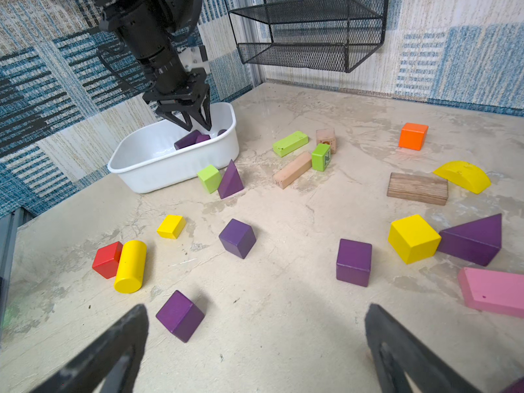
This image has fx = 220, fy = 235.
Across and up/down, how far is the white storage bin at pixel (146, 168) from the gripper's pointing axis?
left: 193 mm / down: 43 mm
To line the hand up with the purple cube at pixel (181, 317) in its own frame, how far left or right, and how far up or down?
left: 74 mm / down: 105 mm
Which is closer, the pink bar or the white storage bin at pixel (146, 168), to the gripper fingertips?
the pink bar
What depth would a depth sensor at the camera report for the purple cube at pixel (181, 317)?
approximately 212 mm
